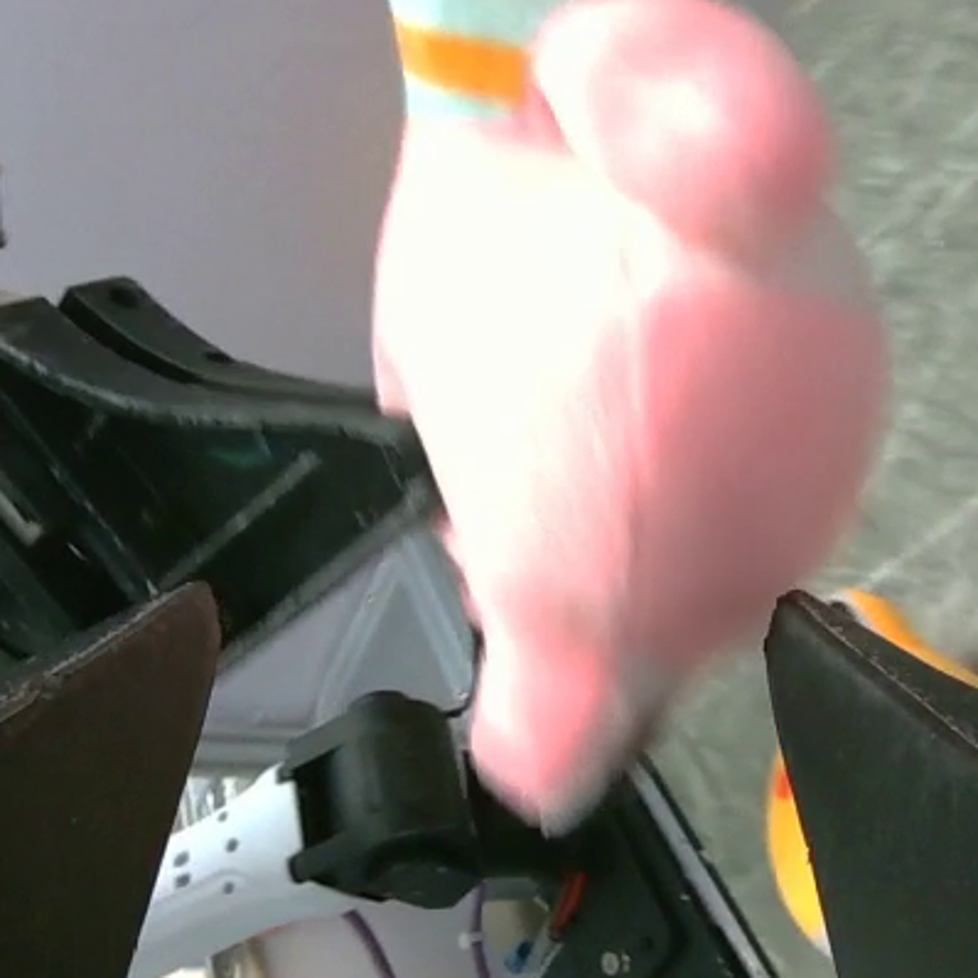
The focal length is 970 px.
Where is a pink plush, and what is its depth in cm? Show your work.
Position in the image: (630, 332)
Endpoints: (546, 30), (708, 658)
Size in the image = sqrt((708 - 546)^2 + (658 - 30)^2) = 649 px
Actual size: about 9.8 cm
Distance from the camera = focal length * actual size / size in the image = 970 * 9.8 / 649 = 14.6 cm
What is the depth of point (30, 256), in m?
0.537
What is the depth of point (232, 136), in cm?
53.9
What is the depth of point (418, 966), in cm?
60.8
